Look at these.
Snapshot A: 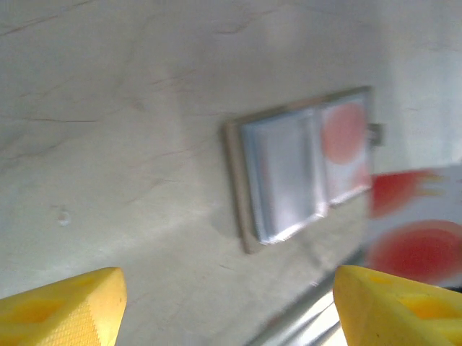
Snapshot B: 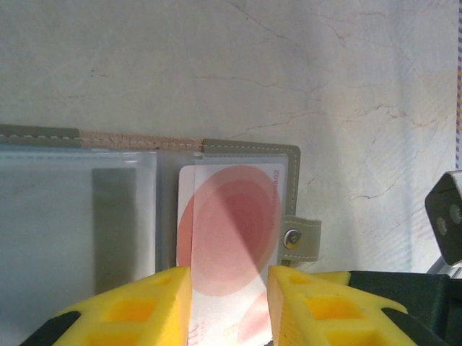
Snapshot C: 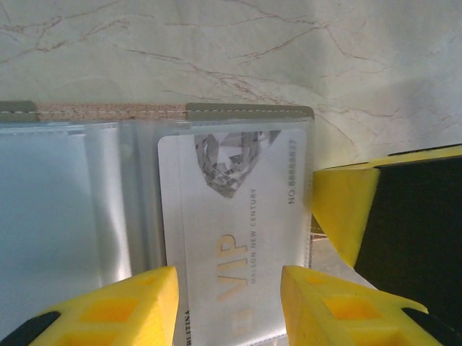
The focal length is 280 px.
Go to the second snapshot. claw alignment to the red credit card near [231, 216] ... Right 0.0 in; up 0.3 in
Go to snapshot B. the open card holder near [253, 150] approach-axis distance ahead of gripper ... 2.2 in
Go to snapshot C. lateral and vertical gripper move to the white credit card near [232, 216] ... Right 0.1 in; up 0.6 in
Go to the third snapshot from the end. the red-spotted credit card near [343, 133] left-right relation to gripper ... Right
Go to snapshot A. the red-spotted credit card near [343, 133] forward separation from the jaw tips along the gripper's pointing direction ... 6.6 in
